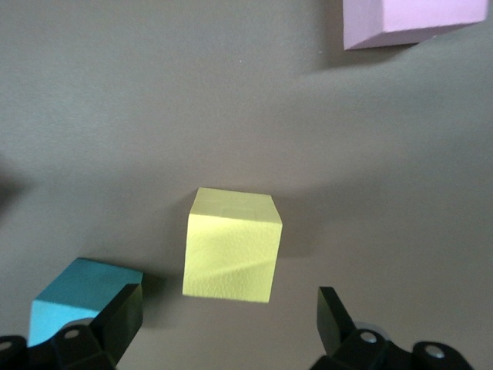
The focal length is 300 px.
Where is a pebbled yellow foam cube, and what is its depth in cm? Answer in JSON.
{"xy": [233, 234], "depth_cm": 19.4}
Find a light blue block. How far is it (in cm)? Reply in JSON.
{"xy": [88, 284], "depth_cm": 23.3}
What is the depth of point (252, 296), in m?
0.206
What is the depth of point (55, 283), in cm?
22.5
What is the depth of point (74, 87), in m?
0.224
